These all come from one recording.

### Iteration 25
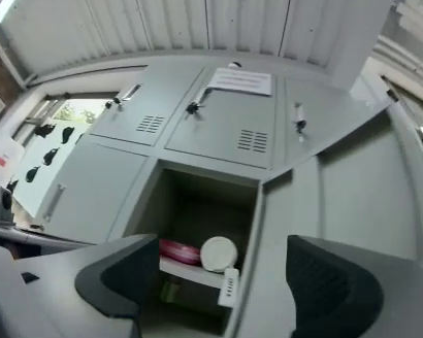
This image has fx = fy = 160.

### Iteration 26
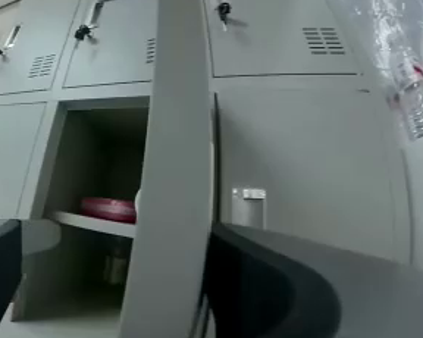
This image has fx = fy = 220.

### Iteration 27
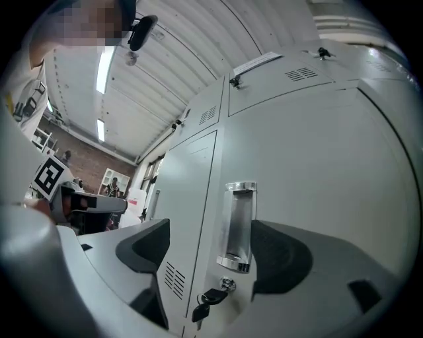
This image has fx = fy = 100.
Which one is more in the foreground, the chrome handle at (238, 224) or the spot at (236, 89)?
the chrome handle at (238, 224)
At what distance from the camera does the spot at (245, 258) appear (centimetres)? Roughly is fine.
Somewhere near 9 cm.
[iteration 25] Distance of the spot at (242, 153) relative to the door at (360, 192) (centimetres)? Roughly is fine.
Roughly 26 cm in a straight line.
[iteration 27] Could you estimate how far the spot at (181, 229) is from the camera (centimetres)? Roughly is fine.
18 cm.
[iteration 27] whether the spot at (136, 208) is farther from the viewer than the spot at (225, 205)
Yes.
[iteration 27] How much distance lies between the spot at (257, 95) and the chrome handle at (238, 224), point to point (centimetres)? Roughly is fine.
Around 27 cm.
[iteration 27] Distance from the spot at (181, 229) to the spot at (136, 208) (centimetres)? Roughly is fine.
About 164 cm apart.
